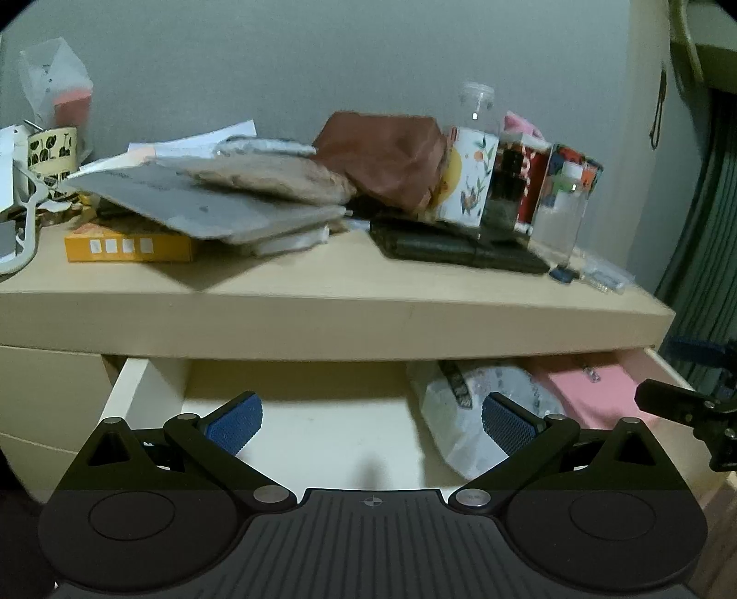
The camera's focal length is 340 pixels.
The open drawer at (323, 424) is how far from the camera in centimetres? Just the number.
28.6
Distance of point (427, 462) from the lens in centimetres? Just the number.
26.6
Report the depth value at point (359, 52). (Unit: centimetres) Just the number.
43.3
If you measured from the camera, how much farther would point (580, 93) be than point (516, 500) in centimetres? Just the number.
46.9
Who is nearer to the camera, point (448, 281) or point (369, 299)?
point (369, 299)
